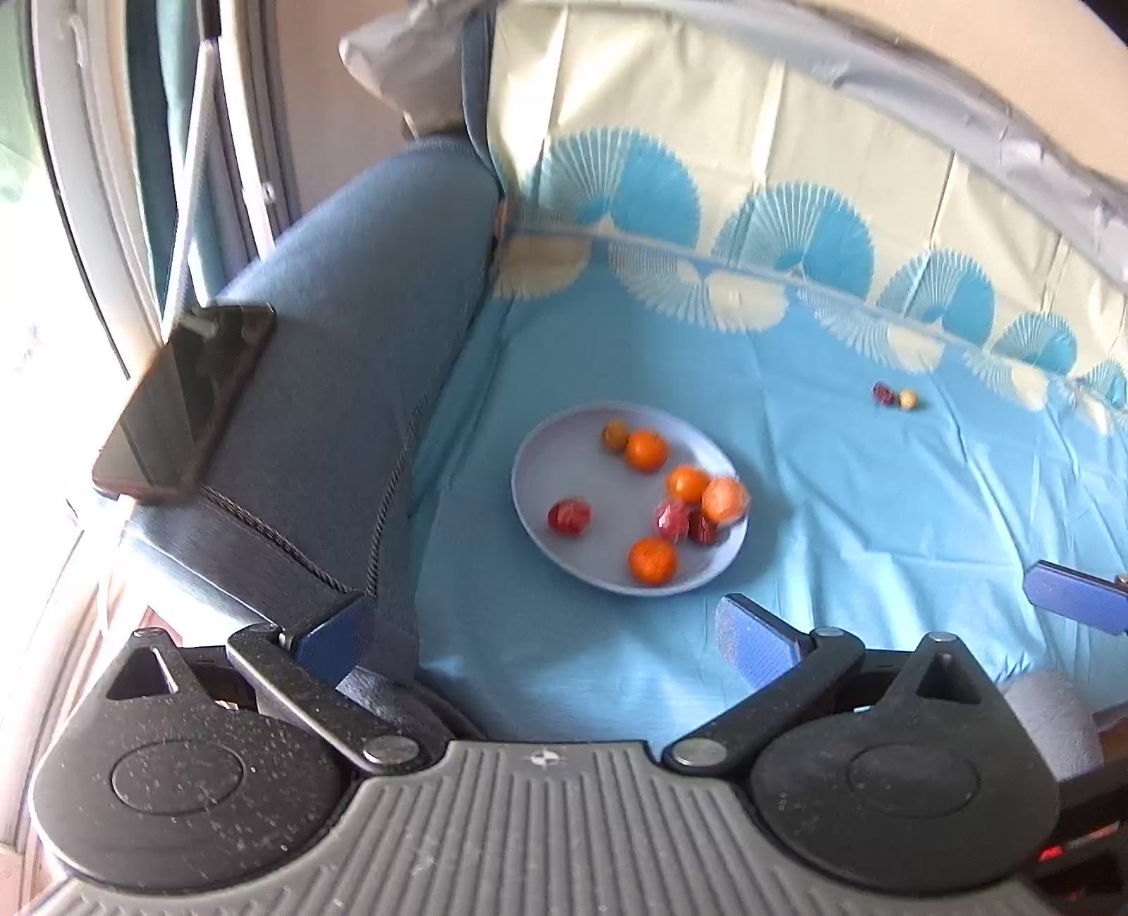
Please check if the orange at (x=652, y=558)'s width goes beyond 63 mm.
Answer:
No.
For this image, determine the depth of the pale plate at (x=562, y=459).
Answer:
About 44.7 cm from the camera.
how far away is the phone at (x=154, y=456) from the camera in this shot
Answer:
I'd say 21.7 cm.
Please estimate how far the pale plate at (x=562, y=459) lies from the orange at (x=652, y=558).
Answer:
12.4 cm
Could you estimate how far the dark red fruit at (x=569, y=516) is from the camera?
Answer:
39.1 cm.
